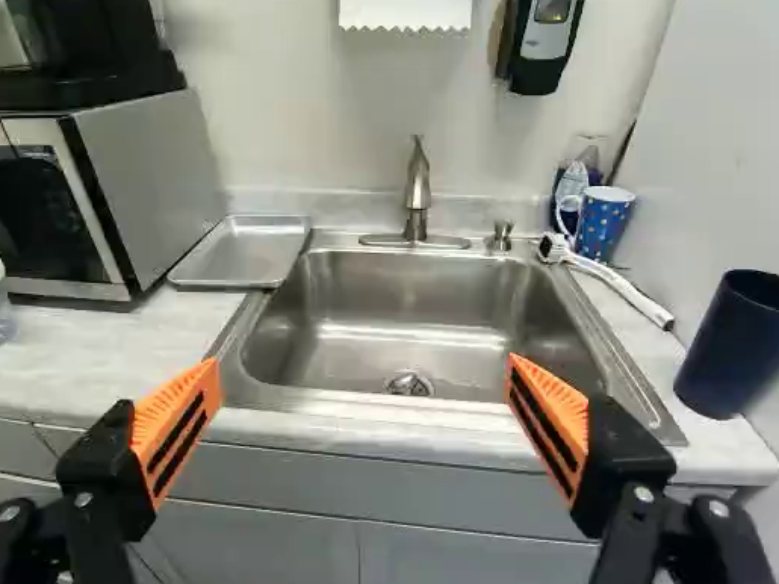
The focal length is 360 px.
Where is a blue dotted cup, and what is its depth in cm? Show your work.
Pixel: (604, 208)
Endpoints: (580, 252), (602, 186)
Apparent span = √((602 − 580)² + (252 − 186)²) = 70 px
Real span ≈ 13.4 cm
Distance from the camera = focal length × real span / apparent span = 360 × 13.4 / 70 = 68.9 cm
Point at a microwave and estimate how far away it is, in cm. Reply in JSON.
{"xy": [90, 198], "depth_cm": 52.0}
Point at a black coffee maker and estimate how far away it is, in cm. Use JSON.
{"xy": [38, 11], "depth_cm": 53.4}
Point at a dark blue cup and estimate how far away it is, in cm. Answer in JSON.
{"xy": [761, 316], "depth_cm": 35.5}
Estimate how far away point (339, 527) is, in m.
0.55
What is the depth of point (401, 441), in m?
0.43
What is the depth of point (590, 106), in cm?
75.0
